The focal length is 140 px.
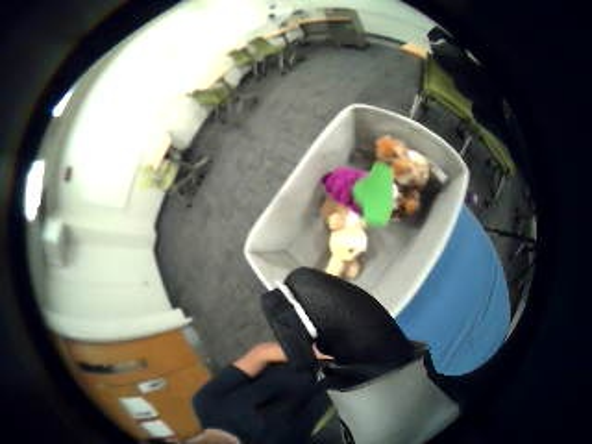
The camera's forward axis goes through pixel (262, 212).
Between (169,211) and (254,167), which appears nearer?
(254,167)

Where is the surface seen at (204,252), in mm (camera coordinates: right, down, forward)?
(-729, 498, 1673)

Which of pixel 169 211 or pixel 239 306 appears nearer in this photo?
pixel 239 306

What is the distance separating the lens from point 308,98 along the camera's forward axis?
139.0 cm

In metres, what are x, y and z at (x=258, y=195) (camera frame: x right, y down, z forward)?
(-0.050, -0.177, 1.441)

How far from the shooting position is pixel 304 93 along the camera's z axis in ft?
4.72

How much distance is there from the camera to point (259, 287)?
122.6 centimetres

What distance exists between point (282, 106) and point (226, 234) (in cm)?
171.4

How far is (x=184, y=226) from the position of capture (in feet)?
6.54

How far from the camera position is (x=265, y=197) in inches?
54.74

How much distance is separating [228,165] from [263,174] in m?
0.57

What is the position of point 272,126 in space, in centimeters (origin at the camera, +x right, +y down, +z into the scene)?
(11.5, -101.8, 153.7)

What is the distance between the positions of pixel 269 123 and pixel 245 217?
46.50 inches

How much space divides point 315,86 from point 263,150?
3.839 ft

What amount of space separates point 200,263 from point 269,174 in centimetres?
136.6

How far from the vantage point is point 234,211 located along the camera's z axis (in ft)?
5.10

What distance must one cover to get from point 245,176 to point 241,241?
2.332 feet

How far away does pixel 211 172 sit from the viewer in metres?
1.89

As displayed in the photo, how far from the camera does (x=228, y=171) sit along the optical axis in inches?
67.94

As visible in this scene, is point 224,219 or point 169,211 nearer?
point 224,219

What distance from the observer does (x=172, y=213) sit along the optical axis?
2.25m
